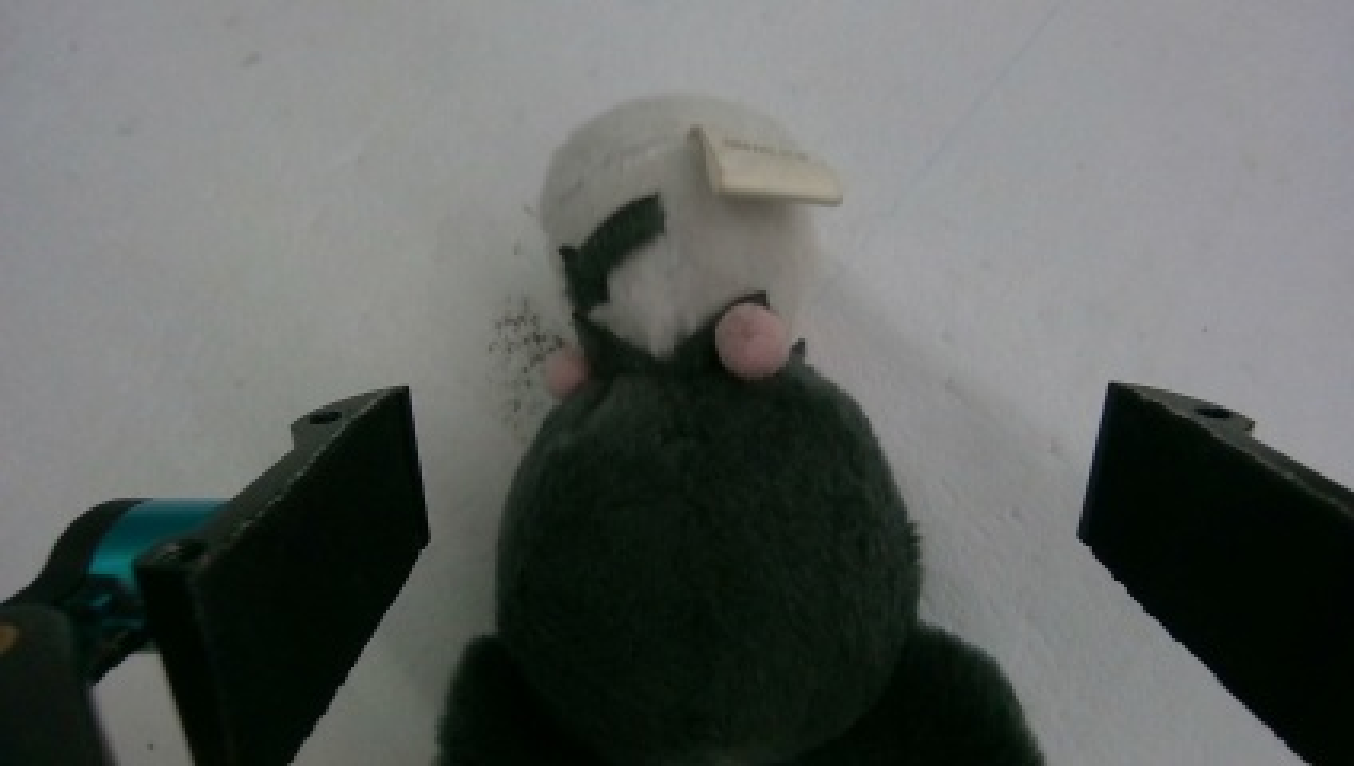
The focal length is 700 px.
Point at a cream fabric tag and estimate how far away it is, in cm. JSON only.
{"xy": [768, 164], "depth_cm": 9.3}
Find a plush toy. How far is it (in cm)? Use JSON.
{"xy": [704, 528], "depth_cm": 8.5}
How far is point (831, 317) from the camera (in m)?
0.15
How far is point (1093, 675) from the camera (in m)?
0.13
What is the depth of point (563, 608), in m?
0.09
